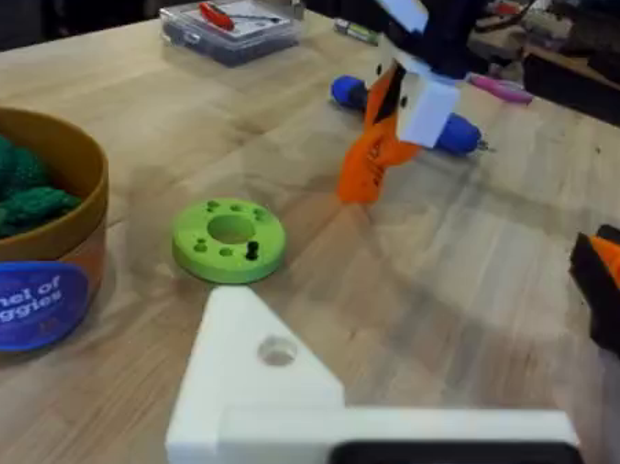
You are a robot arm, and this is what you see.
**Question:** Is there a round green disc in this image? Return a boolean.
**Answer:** True

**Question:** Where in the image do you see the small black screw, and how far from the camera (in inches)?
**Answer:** (255, 249), 15.1in

